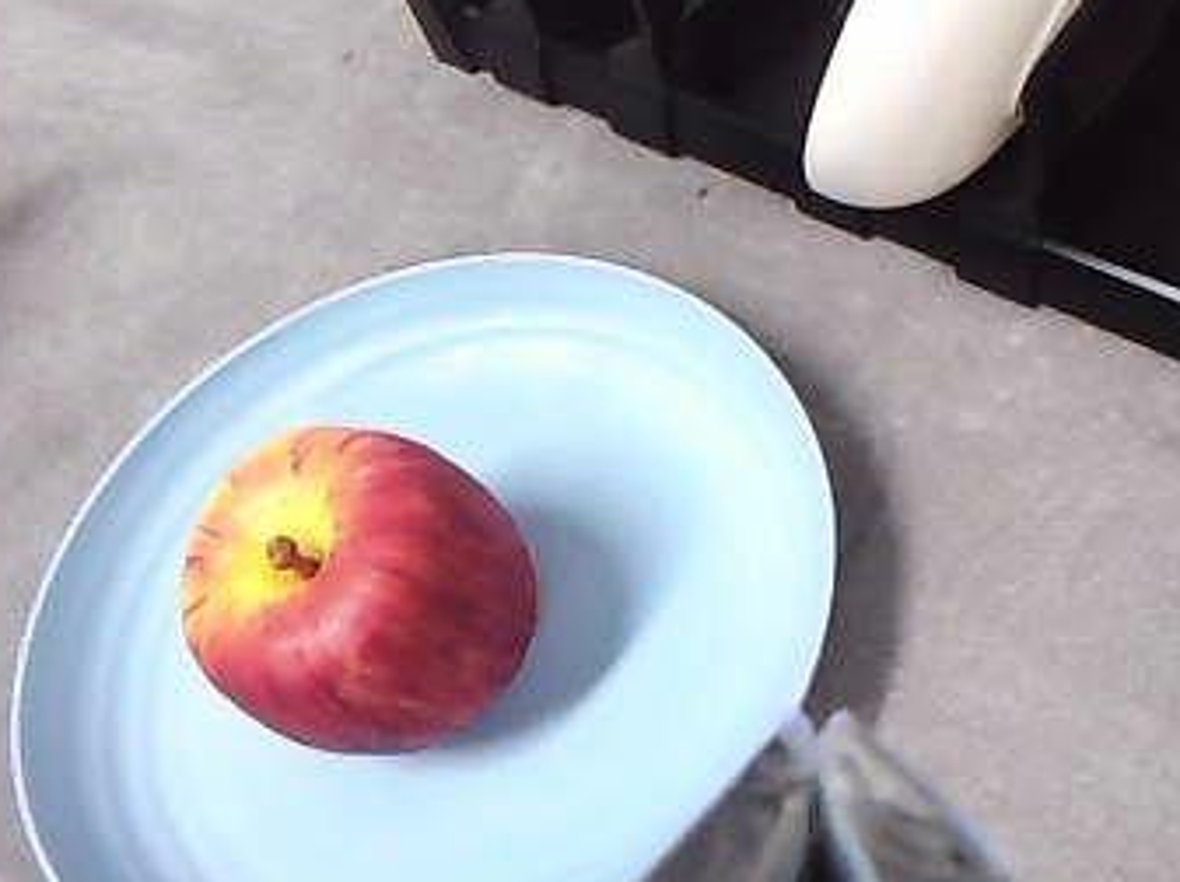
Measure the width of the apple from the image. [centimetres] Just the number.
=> 7.6
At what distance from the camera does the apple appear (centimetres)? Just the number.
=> 32.8
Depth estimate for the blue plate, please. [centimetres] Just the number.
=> 36.2
